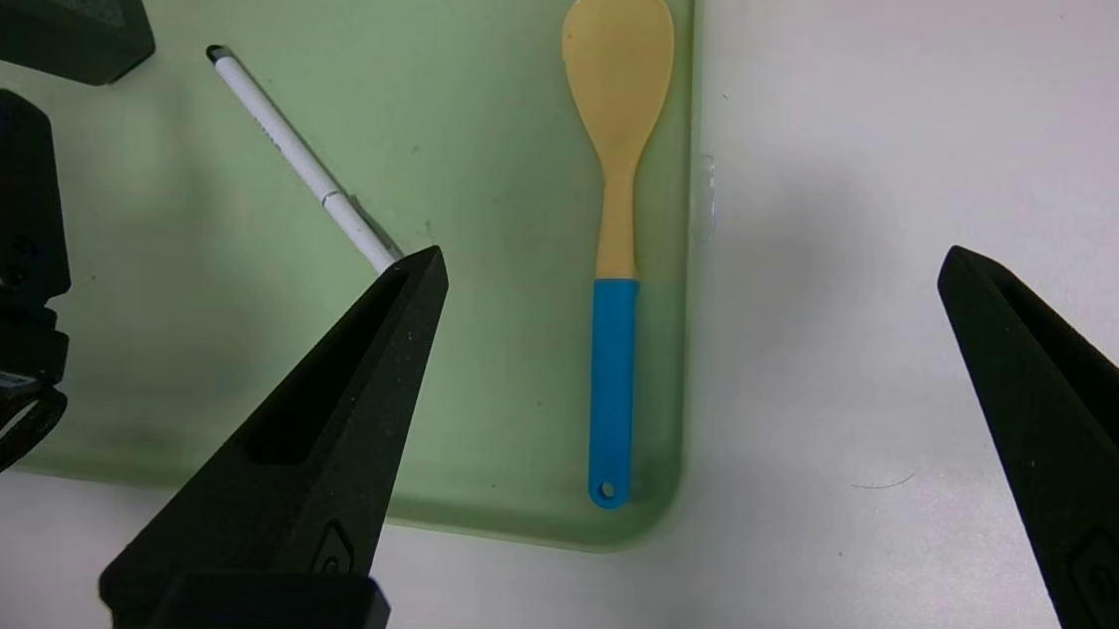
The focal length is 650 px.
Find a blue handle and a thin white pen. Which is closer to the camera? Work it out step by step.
Blue handle: at (613, 290), depth ~ 22.2 cm
Thin white pen: at (281, 134), depth ~ 26.5 cm
Comparison: 22.2 < 26.5
Answer: blue handle
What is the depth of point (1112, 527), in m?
0.078
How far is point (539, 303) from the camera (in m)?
0.245
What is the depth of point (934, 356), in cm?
21.3
